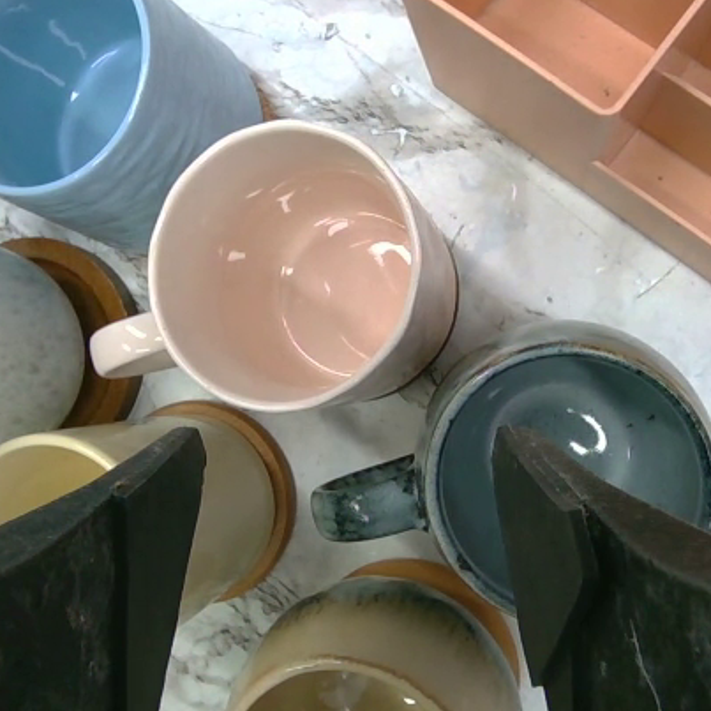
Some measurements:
Prompt: What's the distance between the gripper's fingertips and the pink cup in inches? Digits only.
Response: 6.1

